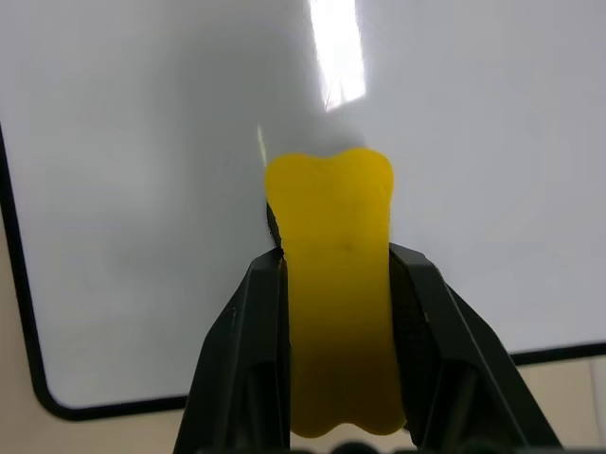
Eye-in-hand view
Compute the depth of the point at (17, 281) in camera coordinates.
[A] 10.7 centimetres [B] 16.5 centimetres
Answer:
A
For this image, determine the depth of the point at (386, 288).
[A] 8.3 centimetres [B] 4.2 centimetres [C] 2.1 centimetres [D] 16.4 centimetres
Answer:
A
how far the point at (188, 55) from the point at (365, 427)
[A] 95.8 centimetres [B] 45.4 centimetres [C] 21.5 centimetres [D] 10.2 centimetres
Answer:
D
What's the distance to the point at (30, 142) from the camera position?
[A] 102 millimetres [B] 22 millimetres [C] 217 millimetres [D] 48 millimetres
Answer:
A
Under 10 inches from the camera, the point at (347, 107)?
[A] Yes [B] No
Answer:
A
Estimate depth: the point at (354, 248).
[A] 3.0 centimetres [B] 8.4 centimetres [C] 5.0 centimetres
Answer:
B
